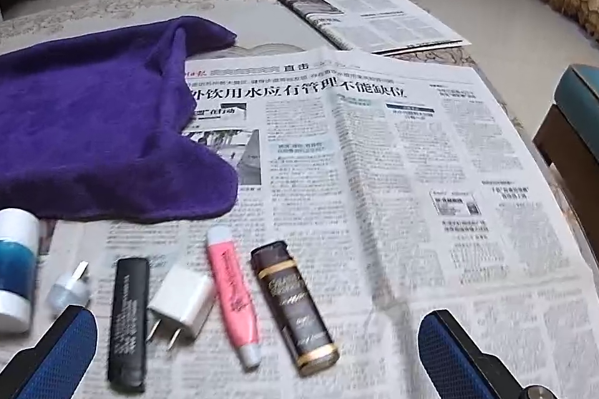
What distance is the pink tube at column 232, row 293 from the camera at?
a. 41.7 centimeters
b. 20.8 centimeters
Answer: b
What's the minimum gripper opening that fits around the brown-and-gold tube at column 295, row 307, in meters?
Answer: 0.024 meters
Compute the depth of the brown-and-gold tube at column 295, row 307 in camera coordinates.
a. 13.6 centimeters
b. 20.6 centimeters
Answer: b
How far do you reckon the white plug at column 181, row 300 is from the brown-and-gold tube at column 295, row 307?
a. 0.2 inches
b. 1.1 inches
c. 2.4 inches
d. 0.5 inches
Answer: c
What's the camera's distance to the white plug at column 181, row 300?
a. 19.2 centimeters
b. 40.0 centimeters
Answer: a
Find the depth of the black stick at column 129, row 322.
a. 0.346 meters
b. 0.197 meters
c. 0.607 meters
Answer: b
